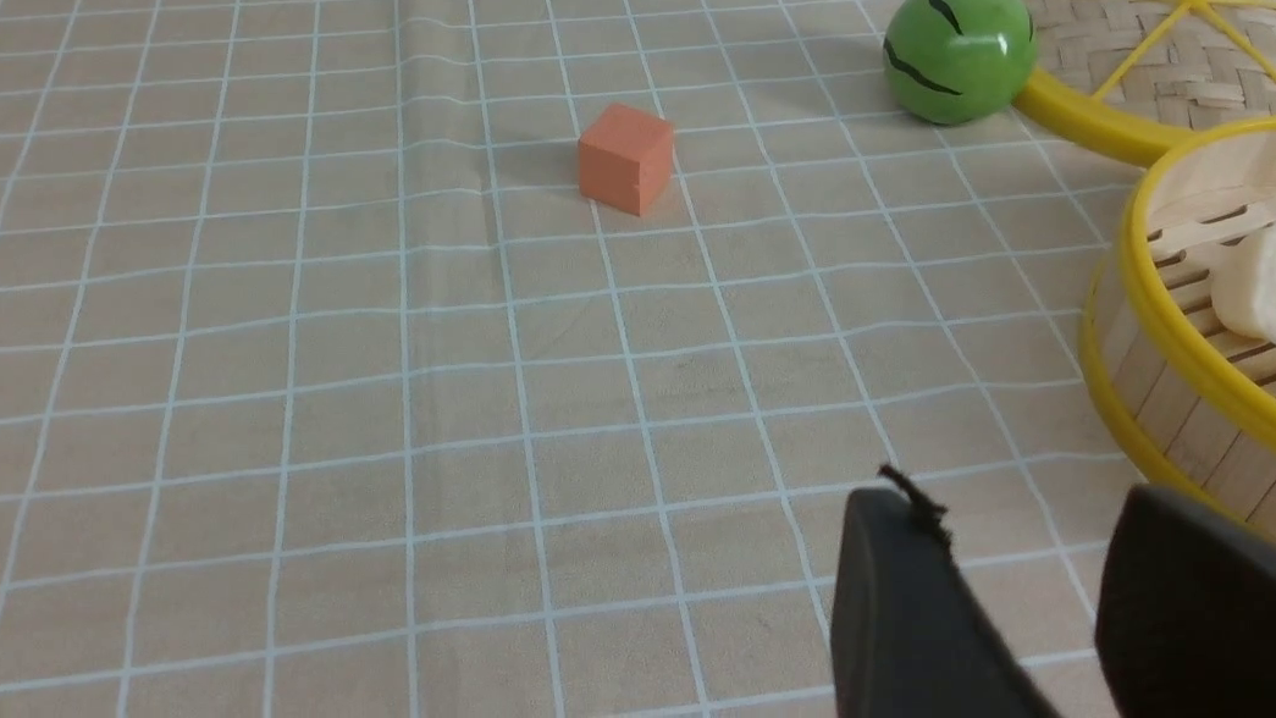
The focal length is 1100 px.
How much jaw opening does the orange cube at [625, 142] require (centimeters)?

Roughly 4.9 centimeters.

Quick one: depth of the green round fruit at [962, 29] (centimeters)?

Roughly 55.1 centimeters.

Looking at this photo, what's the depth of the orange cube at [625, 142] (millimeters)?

Roughly 519 millimeters.

